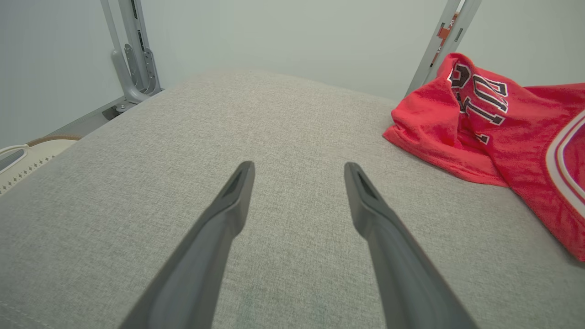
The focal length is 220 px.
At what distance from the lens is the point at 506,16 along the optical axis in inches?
21.51

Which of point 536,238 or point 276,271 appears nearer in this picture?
point 276,271

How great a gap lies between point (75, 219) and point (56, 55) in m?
0.703

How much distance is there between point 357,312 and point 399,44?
28.12 inches

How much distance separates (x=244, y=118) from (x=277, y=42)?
531 millimetres

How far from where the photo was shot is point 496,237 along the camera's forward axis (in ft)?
0.678

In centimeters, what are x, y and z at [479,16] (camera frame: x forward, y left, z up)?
(56.3, -49.6, 37.0)

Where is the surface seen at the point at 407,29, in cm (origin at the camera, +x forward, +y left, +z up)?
(62.0, -32.8, 36.1)

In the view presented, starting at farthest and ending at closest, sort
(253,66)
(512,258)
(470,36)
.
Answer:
(253,66)
(470,36)
(512,258)

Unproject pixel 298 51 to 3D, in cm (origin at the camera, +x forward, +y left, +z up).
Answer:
(72.8, -2.1, 34.5)

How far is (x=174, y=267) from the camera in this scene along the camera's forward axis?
6.0 cm

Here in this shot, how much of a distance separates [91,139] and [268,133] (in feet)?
0.704

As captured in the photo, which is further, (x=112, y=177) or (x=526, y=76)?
(x=526, y=76)

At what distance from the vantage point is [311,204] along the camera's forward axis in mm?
212

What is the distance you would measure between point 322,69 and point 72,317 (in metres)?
0.766

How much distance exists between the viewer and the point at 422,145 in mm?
264

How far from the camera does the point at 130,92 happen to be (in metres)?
0.823

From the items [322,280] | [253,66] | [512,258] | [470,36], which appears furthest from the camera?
[253,66]

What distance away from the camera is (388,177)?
24.9 centimetres

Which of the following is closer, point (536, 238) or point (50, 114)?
point (536, 238)

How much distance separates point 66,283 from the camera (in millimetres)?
150

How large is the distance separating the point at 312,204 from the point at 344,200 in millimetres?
33

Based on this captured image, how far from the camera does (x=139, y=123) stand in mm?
284
